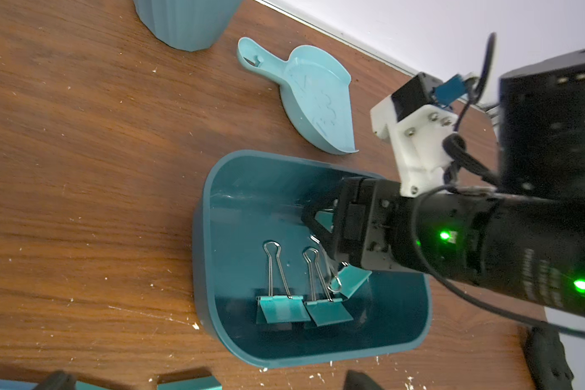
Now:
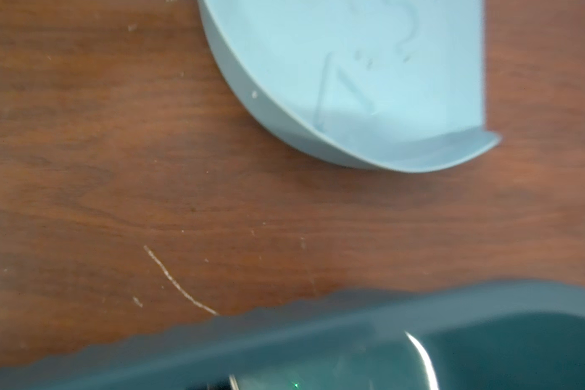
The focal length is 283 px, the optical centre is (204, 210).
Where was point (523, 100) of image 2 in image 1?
[363, 145]
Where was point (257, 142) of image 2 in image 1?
[294, 136]
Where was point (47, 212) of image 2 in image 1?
[235, 139]
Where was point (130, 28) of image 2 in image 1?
[258, 93]
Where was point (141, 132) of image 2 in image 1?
[262, 123]
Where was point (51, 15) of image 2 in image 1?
[236, 83]
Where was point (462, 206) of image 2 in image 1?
[351, 171]
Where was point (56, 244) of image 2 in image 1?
[237, 150]
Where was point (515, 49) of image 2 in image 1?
[360, 130]
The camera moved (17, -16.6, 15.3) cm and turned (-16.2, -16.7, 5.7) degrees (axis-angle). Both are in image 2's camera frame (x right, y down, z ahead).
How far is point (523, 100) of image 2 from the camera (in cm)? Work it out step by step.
Same point in image 1: (363, 145)
Lens distortion: small
Corrected for the turn = (363, 145) rotated by (16.2, 16.7, -5.7) degrees = (520, -11)
Shift in y = -11 - 100 = -111 px
Pixels from centre = -11 - 210 = -221 px
Depth = (focal length * move down - pixels from centre * move ahead) / shift = (283 * (-16.6) - (-221) * 15.3) / (-111) = (-4697.8 - (-3381.3)) / (-111) = -1316.5 / (-111) = 11.9 cm
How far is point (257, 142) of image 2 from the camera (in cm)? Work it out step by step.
Same point in image 1: (294, 136)
Lens distortion: small
Corrected for the turn = (294, 136) rotated by (16.2, 16.7, -5.7) degrees = (405, 2)
Shift in x = 405 - 257 = 148 px
Pixels from centre = 405 - 204 = 201 px
Depth = (focal length * move right - pixels from centre * move ahead) / shift = (283 * 17 - 201 * 15.3) / 148 = (4811 - 3075.3) / 148 = 1735.7 / 148 = 11.7 cm
